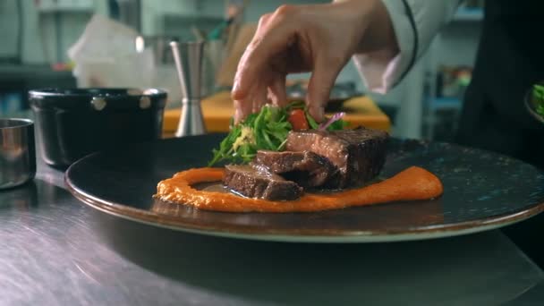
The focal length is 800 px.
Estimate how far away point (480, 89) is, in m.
0.771
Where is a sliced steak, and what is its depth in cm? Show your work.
Pixel: (344, 152)
Edge pixels: (287, 139), (385, 160)
Size in pixels = √((385 - 287)² + (160 - 139)²) = 100 px
Physical size ≈ 6.7 cm
Depth = focal length · physical size / size in pixels = 800 · 6.7 / 100 = 53.6 cm
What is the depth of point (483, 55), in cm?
76.4
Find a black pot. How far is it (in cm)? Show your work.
Pixel: (93, 119)
Edge pixels: (36, 128), (163, 110)
Size in pixels = √((163 - 36)² + (128 - 110)²) = 128 px
Physical size ≈ 9.3 cm
Depth = focal length · physical size / size in pixels = 800 · 9.3 / 128 = 58.1 cm
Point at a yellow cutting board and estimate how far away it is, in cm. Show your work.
Pixel: (225, 111)
Edge pixels: (165, 114), (385, 114)
Size in pixels = 385 - 165 = 220 px
Physical size ≈ 23.4 cm
Depth = focal length · physical size / size in pixels = 800 · 23.4 / 220 = 85.1 cm
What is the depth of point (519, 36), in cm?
72.1
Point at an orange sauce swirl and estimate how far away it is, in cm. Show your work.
Pixel: (308, 201)
Edge pixels: (155, 196), (442, 191)
Size in pixels = √((442 - 155)² + (196 - 191)²) = 287 px
Physical size ≈ 17.2 cm
Depth = focal length · physical size / size in pixels = 800 · 17.2 / 287 = 47.9 cm
